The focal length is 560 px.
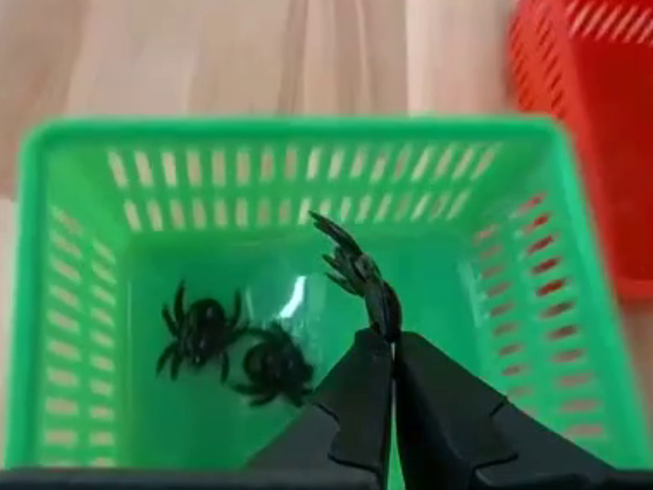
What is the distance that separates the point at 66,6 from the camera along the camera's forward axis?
0.22m

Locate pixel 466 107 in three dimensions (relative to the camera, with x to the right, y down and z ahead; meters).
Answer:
(0.059, -0.058, 0.235)

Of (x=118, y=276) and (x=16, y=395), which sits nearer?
(x=16, y=395)

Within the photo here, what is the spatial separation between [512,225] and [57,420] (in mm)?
144

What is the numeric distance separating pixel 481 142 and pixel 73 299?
0.12 meters

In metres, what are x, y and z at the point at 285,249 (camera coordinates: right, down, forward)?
(-0.014, 0.002, 0.198)

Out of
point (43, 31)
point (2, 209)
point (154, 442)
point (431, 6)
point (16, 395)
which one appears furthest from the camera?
point (431, 6)

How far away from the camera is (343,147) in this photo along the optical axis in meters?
0.16

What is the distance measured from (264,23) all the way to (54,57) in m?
0.08

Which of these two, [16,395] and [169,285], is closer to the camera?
[16,395]

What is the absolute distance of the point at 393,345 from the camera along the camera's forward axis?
95 mm

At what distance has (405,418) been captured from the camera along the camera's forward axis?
0.09 m

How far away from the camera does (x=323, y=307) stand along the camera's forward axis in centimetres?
19.2

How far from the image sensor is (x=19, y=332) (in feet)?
0.41

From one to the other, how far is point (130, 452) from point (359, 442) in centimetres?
12.7

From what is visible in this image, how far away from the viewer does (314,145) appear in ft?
0.53

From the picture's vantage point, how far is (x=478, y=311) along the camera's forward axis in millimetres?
200

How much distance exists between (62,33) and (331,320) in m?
0.15

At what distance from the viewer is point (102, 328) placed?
0.17 meters

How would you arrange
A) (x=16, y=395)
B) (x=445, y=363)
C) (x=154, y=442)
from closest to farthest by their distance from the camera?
(x=445, y=363)
(x=16, y=395)
(x=154, y=442)

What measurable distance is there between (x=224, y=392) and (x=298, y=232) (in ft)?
0.20

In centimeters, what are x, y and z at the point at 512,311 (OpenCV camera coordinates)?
(6.2, 2.2, 18.4)

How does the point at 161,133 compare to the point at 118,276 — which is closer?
the point at 161,133
